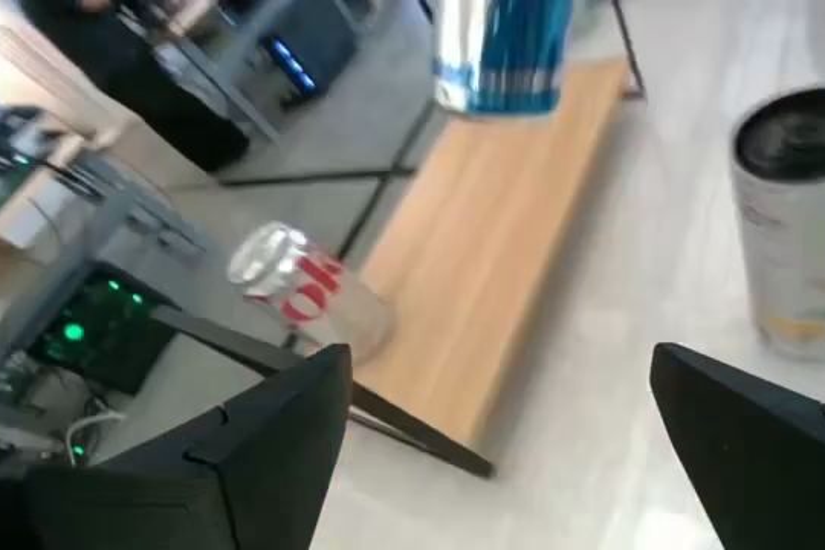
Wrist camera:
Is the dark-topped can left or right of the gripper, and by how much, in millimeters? 141 right
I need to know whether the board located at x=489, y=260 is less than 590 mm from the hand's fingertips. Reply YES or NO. YES.
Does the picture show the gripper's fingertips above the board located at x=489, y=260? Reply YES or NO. NO.
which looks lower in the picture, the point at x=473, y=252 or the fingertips The fingertips.
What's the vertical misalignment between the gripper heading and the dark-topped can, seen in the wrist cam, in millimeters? 7 up
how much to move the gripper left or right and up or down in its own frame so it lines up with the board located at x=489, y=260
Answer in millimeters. 17 right and 70 down
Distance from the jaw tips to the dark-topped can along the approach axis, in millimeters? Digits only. 107
